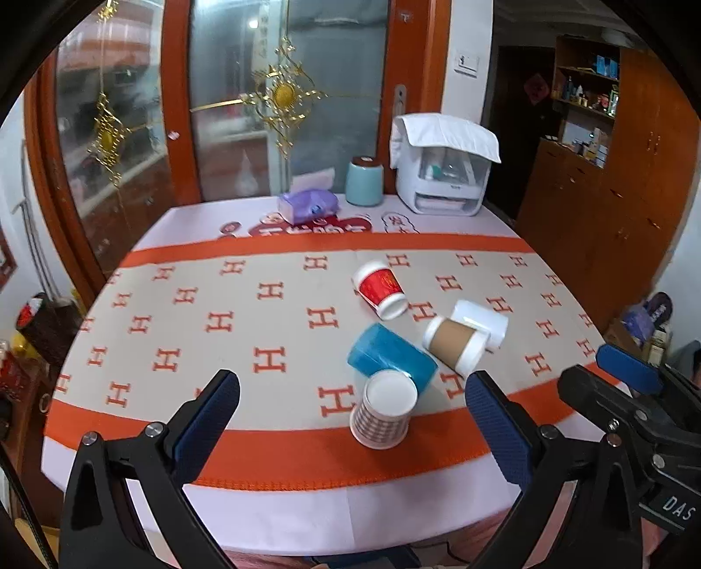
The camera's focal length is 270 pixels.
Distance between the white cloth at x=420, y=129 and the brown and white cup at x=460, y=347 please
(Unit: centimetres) 54.1 cm
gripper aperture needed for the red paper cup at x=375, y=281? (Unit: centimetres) 5.8 cm
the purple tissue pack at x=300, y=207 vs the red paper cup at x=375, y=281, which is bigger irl the purple tissue pack
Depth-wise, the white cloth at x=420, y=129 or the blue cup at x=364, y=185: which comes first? the white cloth
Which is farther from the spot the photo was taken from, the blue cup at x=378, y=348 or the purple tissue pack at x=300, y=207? the purple tissue pack
